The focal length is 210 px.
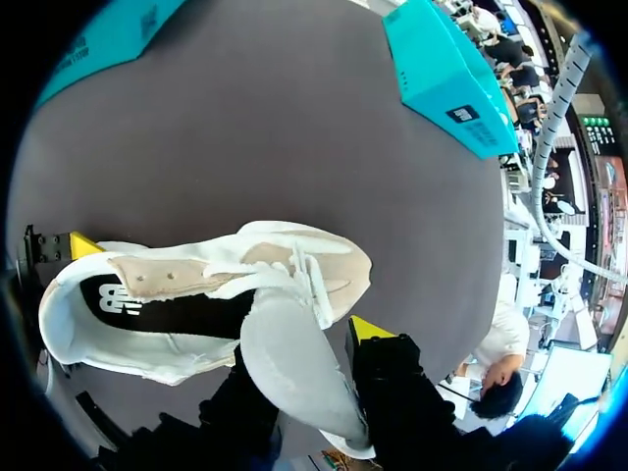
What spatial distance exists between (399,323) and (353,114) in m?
0.31

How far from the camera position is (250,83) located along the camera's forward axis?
0.552 ft

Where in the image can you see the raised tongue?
(295, 368)

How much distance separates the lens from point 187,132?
0.15 meters

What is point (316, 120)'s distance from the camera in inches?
8.28

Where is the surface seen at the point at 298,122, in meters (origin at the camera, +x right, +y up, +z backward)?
(-0.033, 0.132, -0.201)

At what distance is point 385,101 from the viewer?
260mm

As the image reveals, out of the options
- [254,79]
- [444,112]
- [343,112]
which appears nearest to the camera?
[254,79]

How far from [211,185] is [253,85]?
0.12 m

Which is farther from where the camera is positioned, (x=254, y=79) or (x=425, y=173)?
(x=425, y=173)

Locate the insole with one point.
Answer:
[187, 314]

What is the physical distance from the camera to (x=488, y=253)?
1.609 feet

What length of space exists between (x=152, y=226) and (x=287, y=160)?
15.1 cm

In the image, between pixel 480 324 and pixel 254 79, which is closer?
pixel 254 79

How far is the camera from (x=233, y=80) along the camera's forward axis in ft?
0.52

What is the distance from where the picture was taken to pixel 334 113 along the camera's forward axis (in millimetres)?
220

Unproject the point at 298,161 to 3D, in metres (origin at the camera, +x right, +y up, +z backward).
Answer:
(-0.031, 0.084, -0.205)

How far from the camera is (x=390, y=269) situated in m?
0.28

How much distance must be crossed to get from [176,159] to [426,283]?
38.9 centimetres
